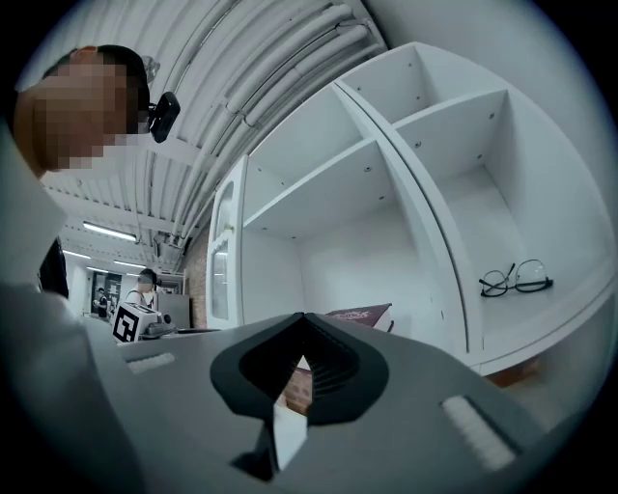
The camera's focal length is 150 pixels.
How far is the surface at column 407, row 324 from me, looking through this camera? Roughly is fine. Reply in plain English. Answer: The surface at column 407, row 324 has a depth from the camera of 12 inches.
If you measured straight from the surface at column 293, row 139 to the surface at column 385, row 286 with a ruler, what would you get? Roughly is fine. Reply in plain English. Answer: distance from the surface at column 293, row 139 to the surface at column 385, row 286 is roughly 22 inches
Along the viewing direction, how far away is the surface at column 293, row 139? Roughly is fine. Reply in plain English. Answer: The camera sees the surface at column 293, row 139 at a depth of 18 inches.
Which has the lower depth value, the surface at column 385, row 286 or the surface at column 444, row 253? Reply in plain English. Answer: Of the two, the surface at column 385, row 286 and the surface at column 444, row 253, the one nearest the camera is the surface at column 444, row 253.
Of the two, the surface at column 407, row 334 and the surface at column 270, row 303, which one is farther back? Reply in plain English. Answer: Of the two, the surface at column 407, row 334 and the surface at column 270, row 303, the farther is the surface at column 270, row 303.
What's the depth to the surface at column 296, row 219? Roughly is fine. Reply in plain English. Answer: The camera sees the surface at column 296, row 219 at a depth of 16 inches.
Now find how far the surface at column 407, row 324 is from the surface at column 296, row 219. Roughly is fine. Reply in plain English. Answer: In the real scene, the surface at column 296, row 219 and the surface at column 407, row 324 are separated by 16 inches, point to point.
